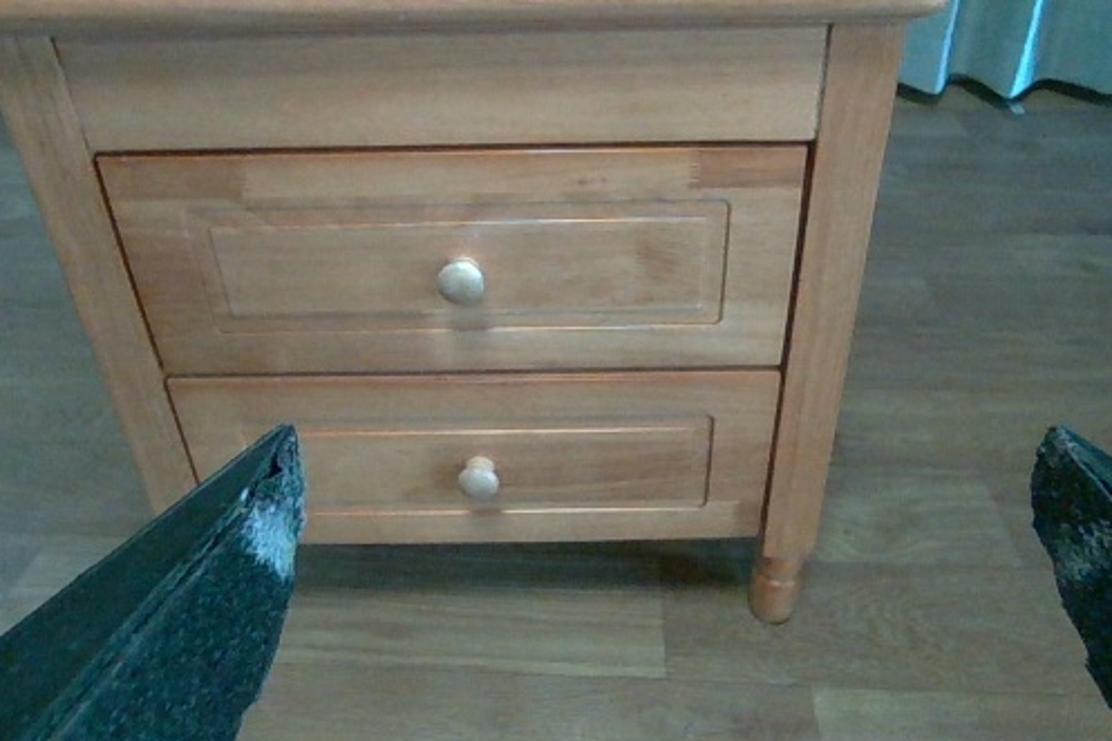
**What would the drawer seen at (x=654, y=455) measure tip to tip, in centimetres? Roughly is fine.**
36 cm.

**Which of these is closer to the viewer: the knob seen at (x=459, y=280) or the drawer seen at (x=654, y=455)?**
The knob.

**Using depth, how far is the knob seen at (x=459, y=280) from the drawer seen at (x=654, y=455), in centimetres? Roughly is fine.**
18 cm.

